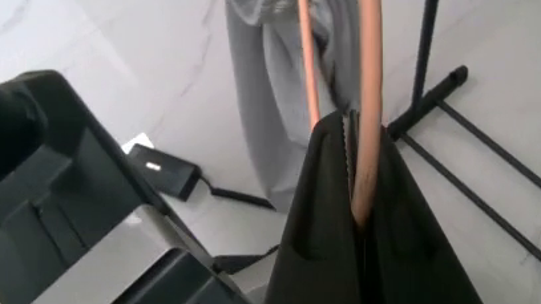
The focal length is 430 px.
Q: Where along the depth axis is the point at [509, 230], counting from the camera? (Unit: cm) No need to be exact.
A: around 96 centimetres
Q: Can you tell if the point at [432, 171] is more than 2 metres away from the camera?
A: nope
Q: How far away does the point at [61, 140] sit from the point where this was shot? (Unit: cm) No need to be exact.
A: around 42 centimetres
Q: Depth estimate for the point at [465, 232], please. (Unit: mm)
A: around 980 millimetres
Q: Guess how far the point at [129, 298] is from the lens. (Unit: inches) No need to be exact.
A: around 14 inches
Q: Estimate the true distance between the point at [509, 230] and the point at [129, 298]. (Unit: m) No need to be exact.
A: around 0.91 metres
